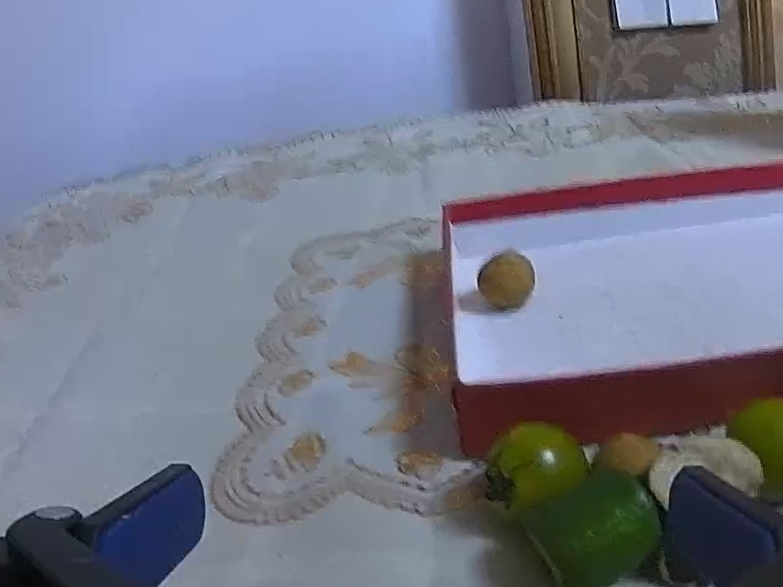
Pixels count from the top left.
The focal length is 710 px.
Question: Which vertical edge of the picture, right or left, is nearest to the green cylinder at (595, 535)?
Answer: Right.

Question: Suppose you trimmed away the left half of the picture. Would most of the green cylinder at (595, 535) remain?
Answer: Yes.

